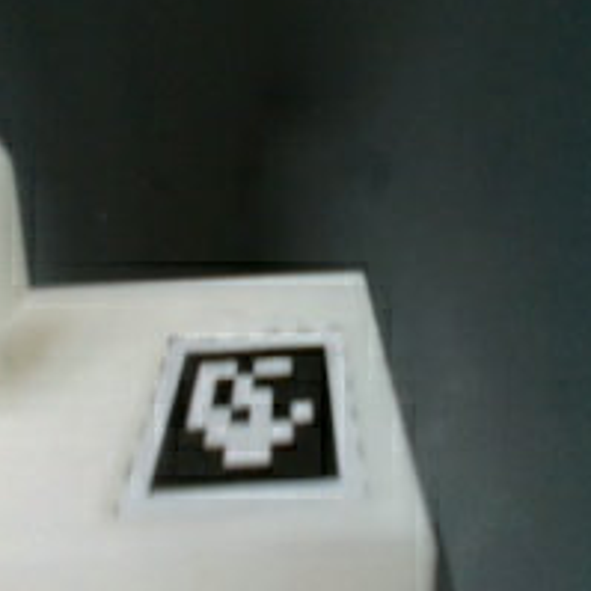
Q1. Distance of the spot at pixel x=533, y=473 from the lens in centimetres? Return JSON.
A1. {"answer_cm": 14.6}

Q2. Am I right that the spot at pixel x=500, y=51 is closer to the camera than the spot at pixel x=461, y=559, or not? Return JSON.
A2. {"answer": true}

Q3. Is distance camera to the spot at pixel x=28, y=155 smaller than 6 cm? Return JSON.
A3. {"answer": false}

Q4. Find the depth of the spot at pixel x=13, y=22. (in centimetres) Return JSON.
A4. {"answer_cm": 11.8}

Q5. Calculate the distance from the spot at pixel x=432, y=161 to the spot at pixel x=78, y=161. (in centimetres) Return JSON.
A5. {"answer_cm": 9.4}

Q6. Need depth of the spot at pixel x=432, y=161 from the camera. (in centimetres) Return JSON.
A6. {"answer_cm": 12.5}

